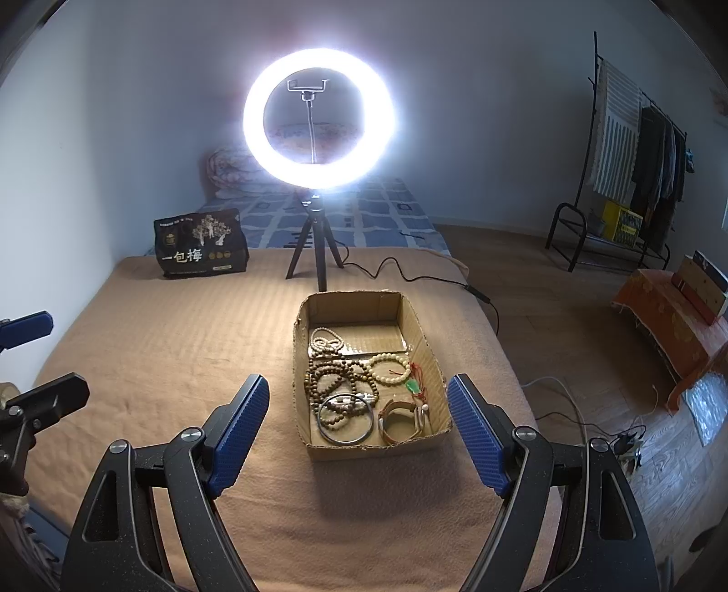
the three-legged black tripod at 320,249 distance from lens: 52.9 centimeters
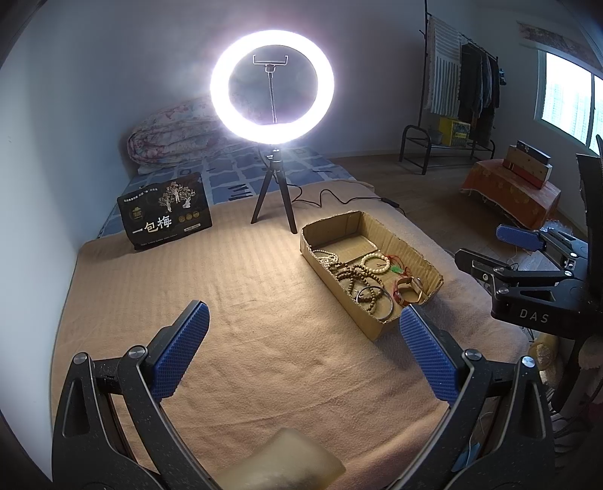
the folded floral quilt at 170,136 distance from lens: 95.3 centimeters
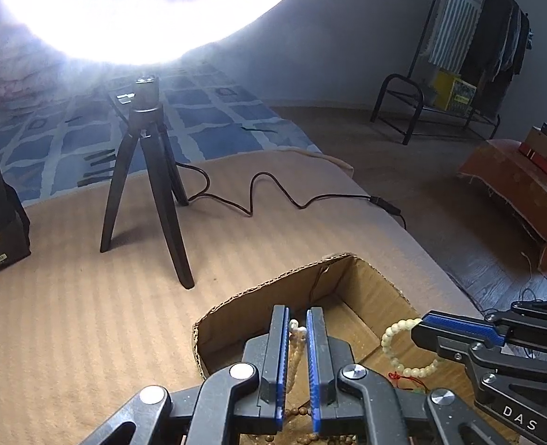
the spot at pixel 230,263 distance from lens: 31.2 centimeters
